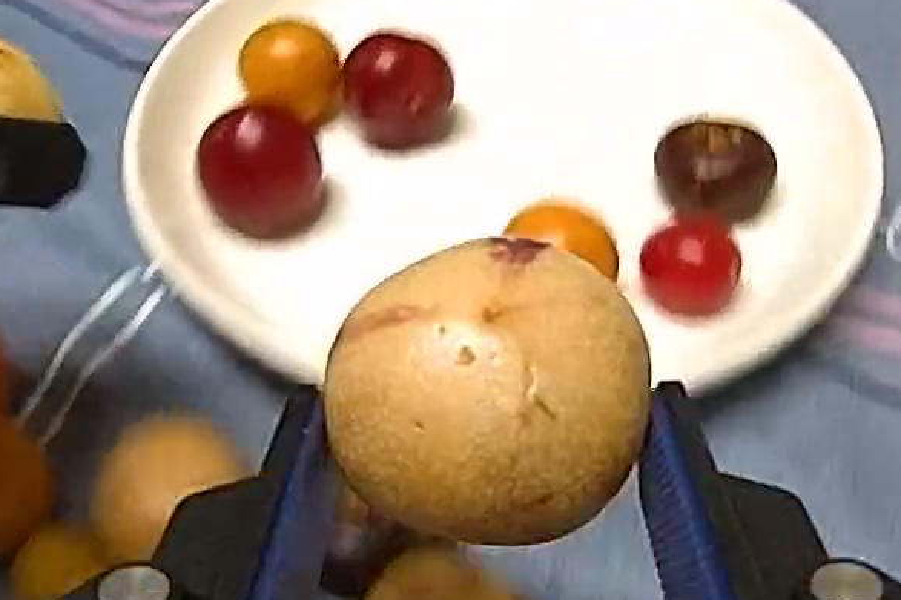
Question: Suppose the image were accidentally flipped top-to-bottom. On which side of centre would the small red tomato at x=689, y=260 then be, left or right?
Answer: right

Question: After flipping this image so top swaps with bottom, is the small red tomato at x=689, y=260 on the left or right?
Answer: right

